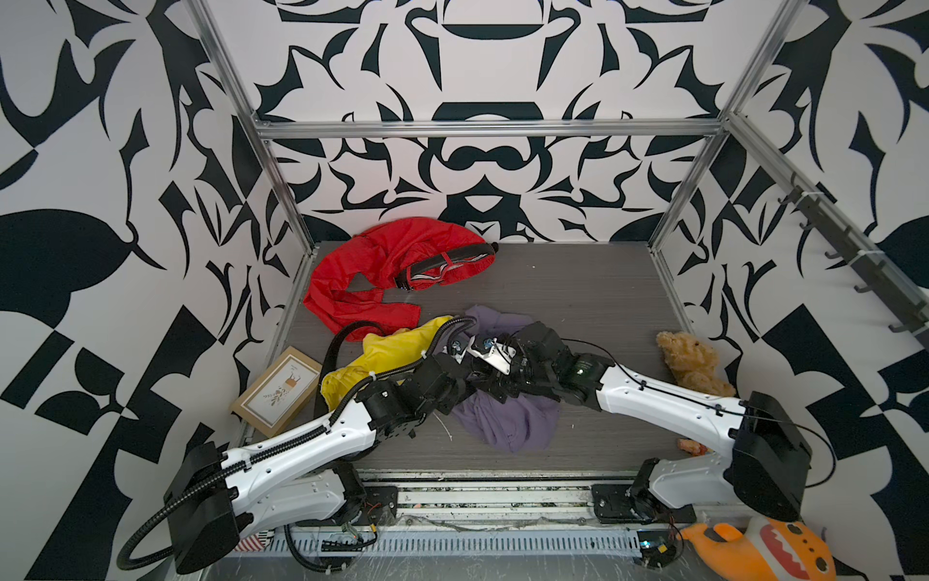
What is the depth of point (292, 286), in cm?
118.6
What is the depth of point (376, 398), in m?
0.546
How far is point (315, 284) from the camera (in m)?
0.968
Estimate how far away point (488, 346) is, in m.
0.666
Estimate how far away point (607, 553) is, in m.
0.705
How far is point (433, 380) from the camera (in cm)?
57.0
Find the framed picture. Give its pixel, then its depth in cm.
(276, 394), 89.5 cm
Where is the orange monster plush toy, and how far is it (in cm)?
(766, 549), 64.9 cm
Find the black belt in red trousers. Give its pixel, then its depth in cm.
(403, 281), 103.7 cm
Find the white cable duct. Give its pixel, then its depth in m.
(442, 542), 0.717 m
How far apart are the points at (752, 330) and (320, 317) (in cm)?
107.5
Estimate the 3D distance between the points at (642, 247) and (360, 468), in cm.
108.0
